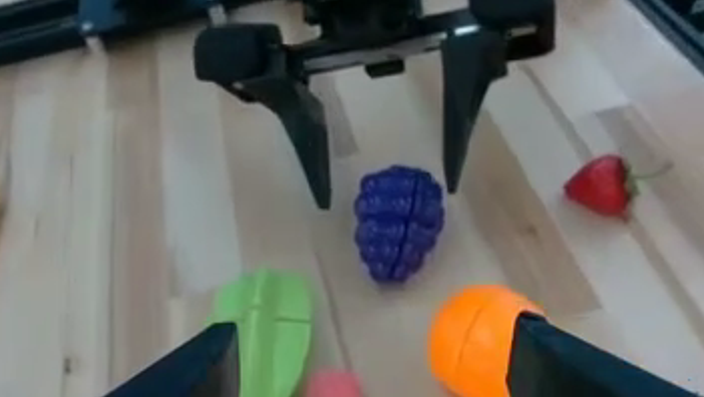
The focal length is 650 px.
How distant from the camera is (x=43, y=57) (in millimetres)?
556

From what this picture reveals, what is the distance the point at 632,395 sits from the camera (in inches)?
2.98

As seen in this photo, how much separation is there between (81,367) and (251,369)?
4.38 inches

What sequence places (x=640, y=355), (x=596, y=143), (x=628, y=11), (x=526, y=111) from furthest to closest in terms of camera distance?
(x=628, y=11) > (x=526, y=111) > (x=596, y=143) > (x=640, y=355)

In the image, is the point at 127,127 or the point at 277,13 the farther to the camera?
the point at 277,13

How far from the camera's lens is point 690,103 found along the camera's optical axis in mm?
429

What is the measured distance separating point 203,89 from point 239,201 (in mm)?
128

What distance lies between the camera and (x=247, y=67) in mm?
348

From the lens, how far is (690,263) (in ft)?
1.14

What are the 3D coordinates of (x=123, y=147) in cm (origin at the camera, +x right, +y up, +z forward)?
(-16.5, 3.7, 45.9)

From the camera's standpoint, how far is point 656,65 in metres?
0.46

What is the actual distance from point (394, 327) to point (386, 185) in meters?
0.07

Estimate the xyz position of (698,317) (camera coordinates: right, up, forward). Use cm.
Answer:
(16.8, -5.8, 32.3)

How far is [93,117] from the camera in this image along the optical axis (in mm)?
488

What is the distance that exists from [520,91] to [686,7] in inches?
13.11

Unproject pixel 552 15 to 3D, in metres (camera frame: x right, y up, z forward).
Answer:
(0.093, 0.085, 0.314)

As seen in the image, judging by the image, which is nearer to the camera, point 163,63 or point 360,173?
point 360,173

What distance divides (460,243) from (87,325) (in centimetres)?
21.5

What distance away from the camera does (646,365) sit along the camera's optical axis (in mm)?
308

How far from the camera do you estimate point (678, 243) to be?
355 millimetres

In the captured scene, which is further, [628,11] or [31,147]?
[628,11]

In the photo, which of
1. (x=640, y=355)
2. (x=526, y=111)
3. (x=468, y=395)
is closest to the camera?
(x=468, y=395)

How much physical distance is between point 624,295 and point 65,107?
0.42m
